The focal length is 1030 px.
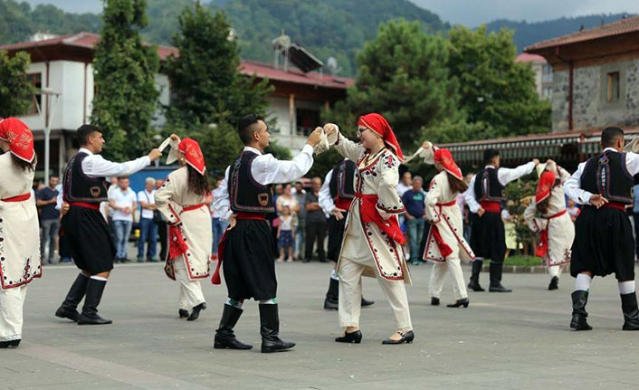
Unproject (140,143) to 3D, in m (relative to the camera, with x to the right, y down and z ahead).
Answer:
(-7.51, -2.17, 43.38)

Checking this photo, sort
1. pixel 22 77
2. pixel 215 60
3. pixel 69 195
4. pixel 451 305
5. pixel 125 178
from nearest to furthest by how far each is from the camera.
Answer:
pixel 69 195
pixel 451 305
pixel 125 178
pixel 22 77
pixel 215 60

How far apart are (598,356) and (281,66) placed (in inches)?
2275

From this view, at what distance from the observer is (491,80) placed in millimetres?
63000

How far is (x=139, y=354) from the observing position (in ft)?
27.8

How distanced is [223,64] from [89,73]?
20.7 feet

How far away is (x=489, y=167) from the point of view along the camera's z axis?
15.1 m

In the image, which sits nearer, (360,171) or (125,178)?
(360,171)

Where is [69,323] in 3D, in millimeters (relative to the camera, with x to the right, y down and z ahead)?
(-2655, 1363, 10945)

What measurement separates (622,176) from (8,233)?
19.4 feet

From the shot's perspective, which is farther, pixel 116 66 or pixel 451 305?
pixel 116 66

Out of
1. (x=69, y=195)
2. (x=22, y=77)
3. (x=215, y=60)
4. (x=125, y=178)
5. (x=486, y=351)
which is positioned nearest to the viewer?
(x=486, y=351)

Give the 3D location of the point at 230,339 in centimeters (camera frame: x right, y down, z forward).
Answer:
(-76, 123, 879)

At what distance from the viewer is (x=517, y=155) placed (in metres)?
31.3

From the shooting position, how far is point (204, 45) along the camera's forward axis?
4747cm

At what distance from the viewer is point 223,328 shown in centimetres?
882

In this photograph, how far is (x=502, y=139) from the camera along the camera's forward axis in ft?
108

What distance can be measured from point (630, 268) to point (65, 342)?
5536mm

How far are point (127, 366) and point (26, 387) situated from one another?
41.7 inches

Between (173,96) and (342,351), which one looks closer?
(342,351)

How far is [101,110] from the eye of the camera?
42.0 m

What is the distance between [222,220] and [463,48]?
56.7m

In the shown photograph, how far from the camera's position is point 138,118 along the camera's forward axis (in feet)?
142
